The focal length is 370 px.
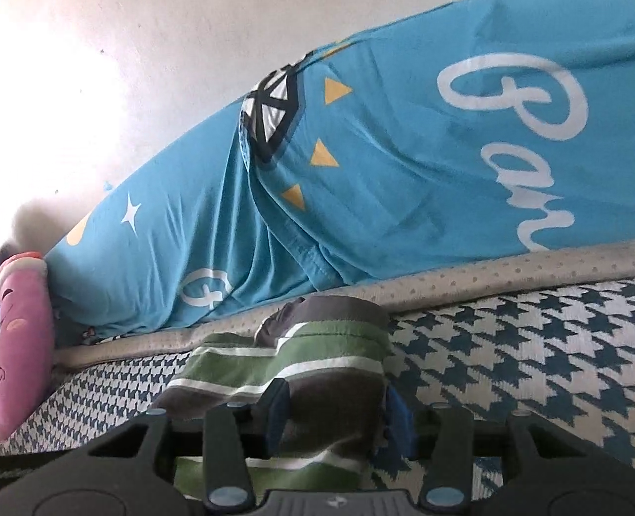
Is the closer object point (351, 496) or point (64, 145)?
point (351, 496)

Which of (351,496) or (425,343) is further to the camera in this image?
(425,343)

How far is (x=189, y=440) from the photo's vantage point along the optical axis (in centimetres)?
7.9

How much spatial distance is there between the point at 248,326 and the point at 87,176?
0.414m

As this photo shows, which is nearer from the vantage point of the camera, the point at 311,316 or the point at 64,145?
the point at 311,316

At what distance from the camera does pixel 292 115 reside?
0.792ft

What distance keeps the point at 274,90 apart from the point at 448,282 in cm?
18.0

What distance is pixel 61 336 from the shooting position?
20.52 inches

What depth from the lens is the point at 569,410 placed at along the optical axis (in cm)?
11.3

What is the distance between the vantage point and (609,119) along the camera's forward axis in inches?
5.73

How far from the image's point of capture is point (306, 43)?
0.293m

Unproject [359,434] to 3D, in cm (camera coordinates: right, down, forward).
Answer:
(1.7, 7.3, 13.9)

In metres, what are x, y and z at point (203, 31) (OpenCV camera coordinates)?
(-0.118, -0.236, 0.314)

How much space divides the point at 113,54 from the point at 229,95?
189 millimetres

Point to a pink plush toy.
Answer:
(17, 335)

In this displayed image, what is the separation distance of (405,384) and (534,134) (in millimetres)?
154

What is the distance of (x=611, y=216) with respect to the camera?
161 mm

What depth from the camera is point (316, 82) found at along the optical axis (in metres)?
0.231
